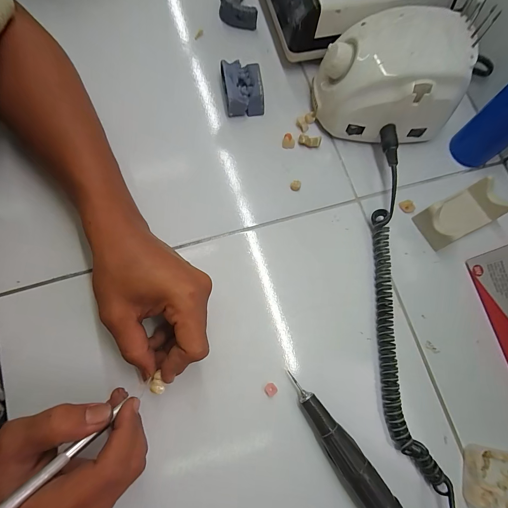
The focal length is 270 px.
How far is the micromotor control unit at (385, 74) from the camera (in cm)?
29.6
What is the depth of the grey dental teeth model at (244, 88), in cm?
31.8
